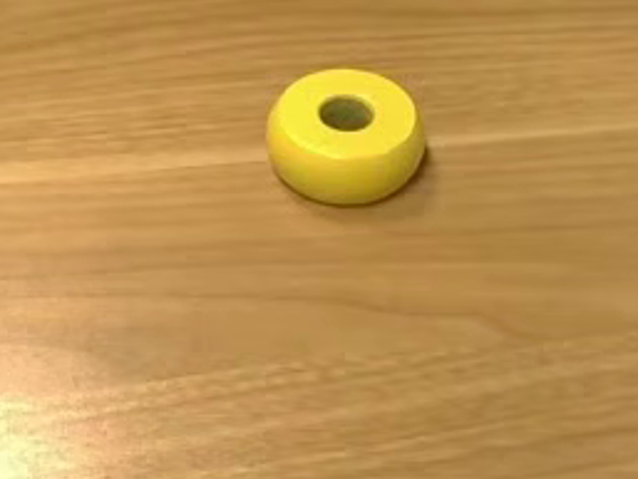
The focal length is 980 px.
what depth is the spot at column 333, row 120 at
30.5 cm.
Which sits closer to the camera, the spot at column 276, row 475 or the spot at column 403, row 209, in this frame?
The spot at column 276, row 475.
What depth would a depth sensor at the camera report for the spot at column 304, row 112?
29.7 cm.
Does the camera see the spot at column 453, row 162 from a shorter distance than the spot at column 567, row 363? Return a boolean.
False
Compute the depth of the spot at column 127, row 477 in camera coordinates.
23.3 cm.
If you measured straight from the spot at column 304, row 112 to the spot at column 453, row 162 with a ruler, what would you get?
5.2 cm.
